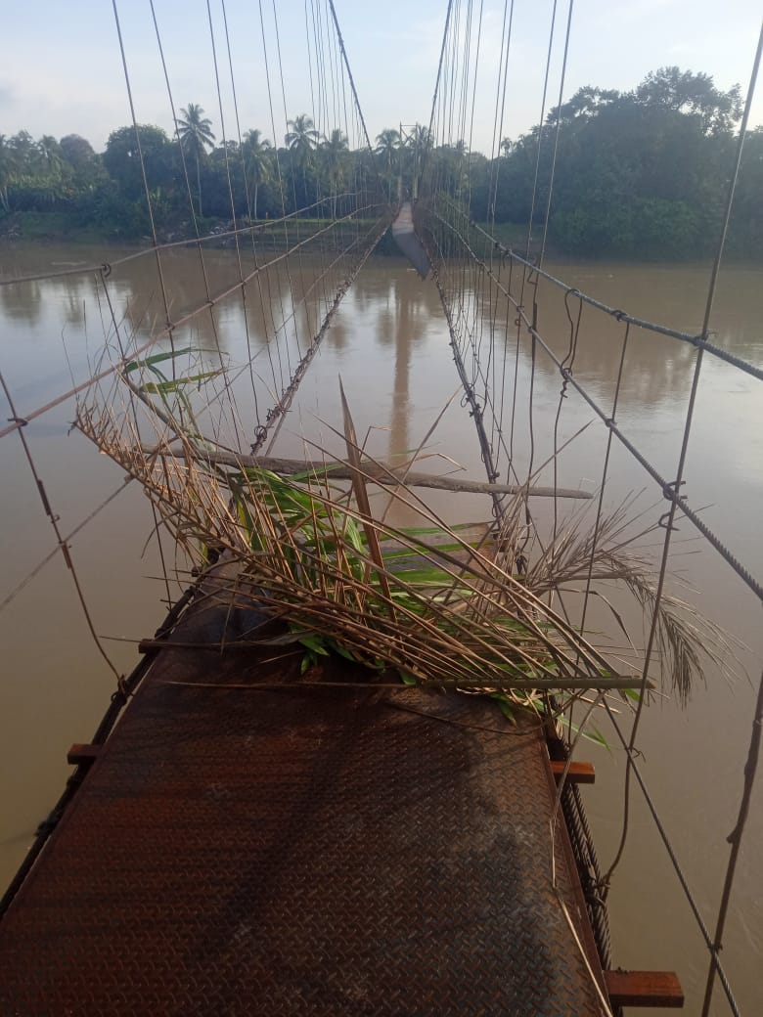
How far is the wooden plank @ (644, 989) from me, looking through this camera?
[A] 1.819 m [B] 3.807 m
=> A
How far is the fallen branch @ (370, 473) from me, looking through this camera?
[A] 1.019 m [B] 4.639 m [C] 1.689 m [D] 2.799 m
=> D
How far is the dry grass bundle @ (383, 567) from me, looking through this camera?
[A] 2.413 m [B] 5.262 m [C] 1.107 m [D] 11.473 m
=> A
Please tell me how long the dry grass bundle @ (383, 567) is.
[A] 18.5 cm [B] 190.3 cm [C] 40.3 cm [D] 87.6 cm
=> B
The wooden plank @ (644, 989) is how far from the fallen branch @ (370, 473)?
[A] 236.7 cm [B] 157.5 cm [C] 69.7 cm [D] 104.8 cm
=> B
